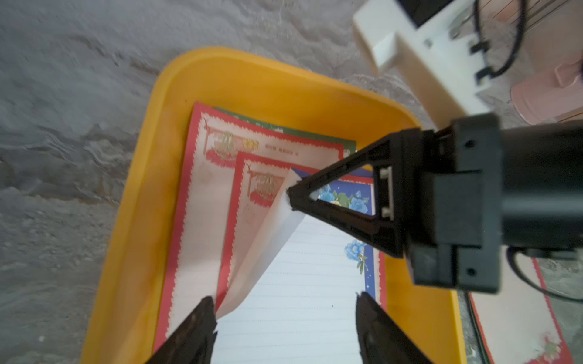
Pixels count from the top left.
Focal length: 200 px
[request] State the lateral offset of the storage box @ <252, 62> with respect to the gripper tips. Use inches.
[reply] 1.1 inches to the left
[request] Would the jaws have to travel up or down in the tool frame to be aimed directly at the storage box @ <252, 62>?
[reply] up
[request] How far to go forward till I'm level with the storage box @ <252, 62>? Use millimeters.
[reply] 124 millimeters
